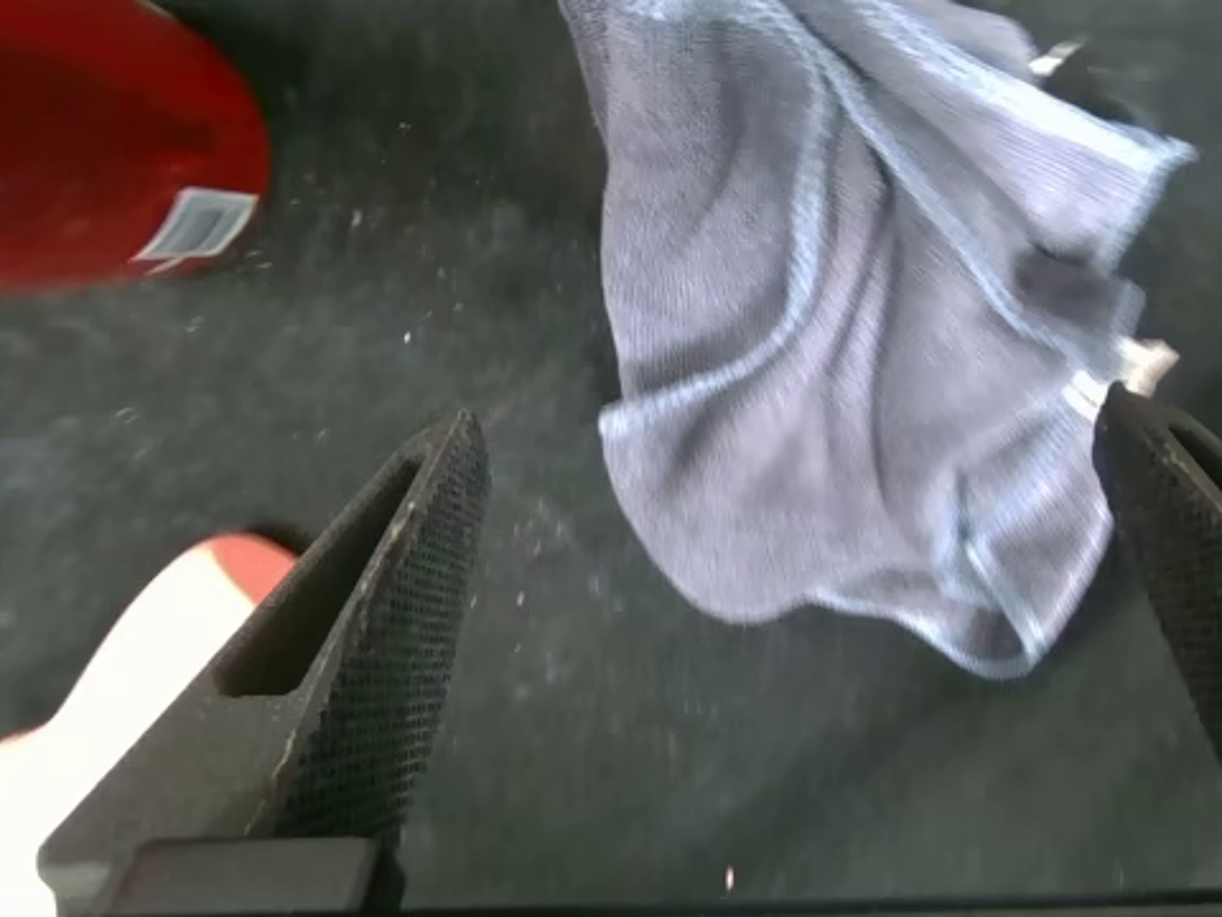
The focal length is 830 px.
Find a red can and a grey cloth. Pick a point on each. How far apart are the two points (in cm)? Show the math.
Red can: pixel (67, 141), depth ≈ 11.3 cm
Grey cloth: pixel (869, 332), depth ≈ 18.2 cm
Difference across the image ≈ 12.4 cm
Depth difference = 18.2 − 11.3 = 6.9 cm
Distance = √(difference across the image² + depth difference²) = √(12.4² + 6.9²) = 14.2 cm
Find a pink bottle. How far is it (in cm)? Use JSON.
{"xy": [103, 714], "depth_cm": 18.0}
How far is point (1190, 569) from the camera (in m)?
0.095
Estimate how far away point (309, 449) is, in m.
0.199
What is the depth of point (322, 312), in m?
0.191
